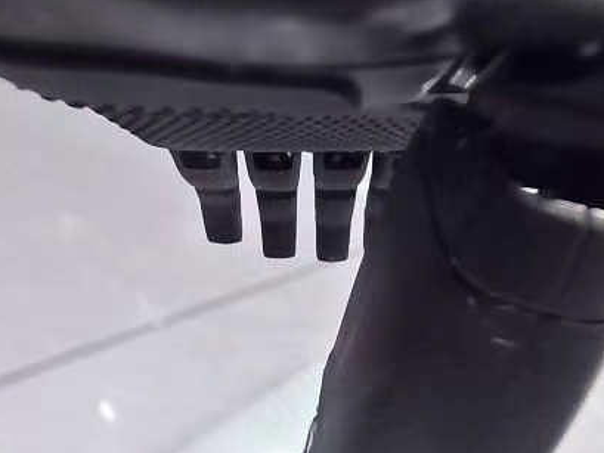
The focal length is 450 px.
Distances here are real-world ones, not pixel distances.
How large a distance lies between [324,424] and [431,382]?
0.83 inches

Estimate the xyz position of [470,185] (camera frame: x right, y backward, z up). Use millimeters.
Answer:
(19, -50, 5)

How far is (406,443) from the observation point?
0.06m

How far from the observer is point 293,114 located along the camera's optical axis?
63mm

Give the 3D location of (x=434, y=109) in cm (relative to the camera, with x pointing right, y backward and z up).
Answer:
(1.6, -5.4, 1.4)

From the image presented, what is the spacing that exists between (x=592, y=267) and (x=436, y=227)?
17 millimetres

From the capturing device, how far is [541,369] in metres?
0.05

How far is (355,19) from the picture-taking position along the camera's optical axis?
46 millimetres

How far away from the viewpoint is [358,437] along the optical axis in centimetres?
6.3

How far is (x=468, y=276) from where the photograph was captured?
50 millimetres

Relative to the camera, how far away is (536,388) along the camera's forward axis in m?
0.05

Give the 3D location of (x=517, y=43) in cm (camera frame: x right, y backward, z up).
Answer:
(2.2, -4.6, 1.8)

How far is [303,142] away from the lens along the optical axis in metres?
0.08

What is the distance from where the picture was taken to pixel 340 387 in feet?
0.21

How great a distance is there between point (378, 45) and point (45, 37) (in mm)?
34

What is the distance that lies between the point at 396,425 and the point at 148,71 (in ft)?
0.18

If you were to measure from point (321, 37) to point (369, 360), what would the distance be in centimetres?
3.9
